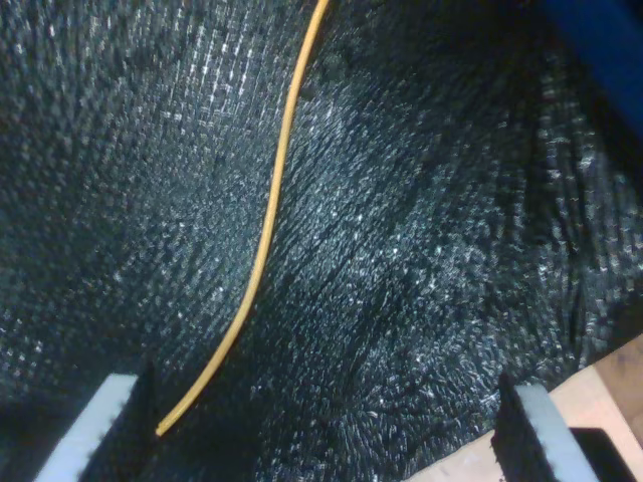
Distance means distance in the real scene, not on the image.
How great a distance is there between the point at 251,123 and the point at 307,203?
6.7 cm

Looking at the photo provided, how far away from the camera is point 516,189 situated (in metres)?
0.392

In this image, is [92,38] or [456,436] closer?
[456,436]

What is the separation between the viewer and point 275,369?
0.383 metres

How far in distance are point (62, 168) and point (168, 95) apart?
0.274 feet

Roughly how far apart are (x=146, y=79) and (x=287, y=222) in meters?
0.137

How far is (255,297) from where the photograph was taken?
0.390 meters

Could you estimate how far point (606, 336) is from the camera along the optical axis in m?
0.381

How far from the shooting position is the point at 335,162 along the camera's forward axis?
0.402 metres

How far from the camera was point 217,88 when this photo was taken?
0.413m

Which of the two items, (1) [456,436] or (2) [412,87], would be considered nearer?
(1) [456,436]

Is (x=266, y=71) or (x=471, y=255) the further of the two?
(x=266, y=71)

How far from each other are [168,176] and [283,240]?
0.289 feet

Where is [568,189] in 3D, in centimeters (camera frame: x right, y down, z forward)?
(15.2, -3.1, 39.1)

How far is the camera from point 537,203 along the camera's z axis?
391 millimetres

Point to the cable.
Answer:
(266, 242)

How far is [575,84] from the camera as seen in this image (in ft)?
1.324

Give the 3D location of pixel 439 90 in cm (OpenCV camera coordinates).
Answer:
(7.3, -9.8, 40.7)
